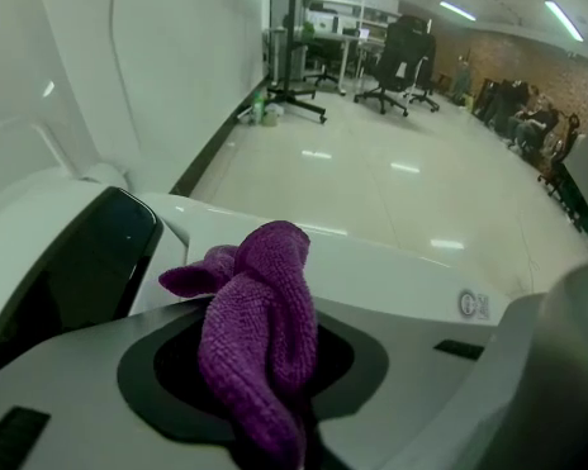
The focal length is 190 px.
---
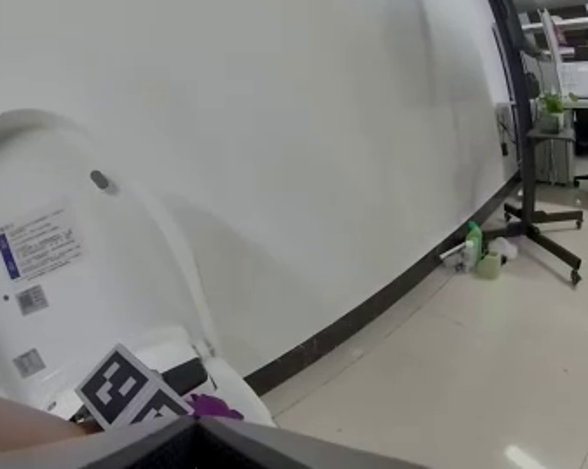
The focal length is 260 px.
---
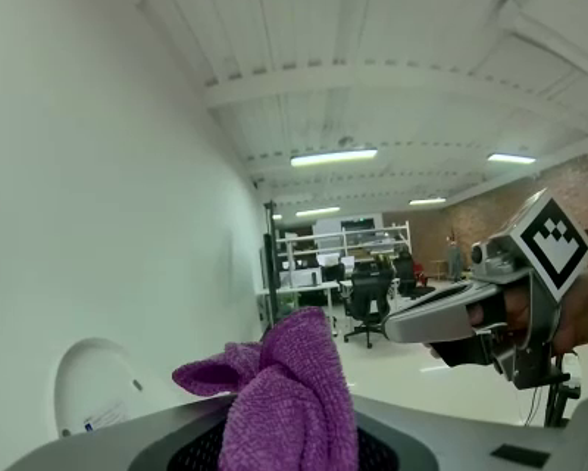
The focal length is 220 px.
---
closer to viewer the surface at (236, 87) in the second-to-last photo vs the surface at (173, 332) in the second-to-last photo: the surface at (173, 332) in the second-to-last photo
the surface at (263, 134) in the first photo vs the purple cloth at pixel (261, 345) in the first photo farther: the surface at (263, 134) in the first photo
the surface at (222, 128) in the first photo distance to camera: 973 mm
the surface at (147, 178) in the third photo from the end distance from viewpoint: 424 mm
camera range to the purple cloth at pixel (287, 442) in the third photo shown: 47 mm
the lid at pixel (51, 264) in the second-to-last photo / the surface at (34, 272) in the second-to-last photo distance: 34 mm
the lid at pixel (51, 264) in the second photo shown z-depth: 297 mm
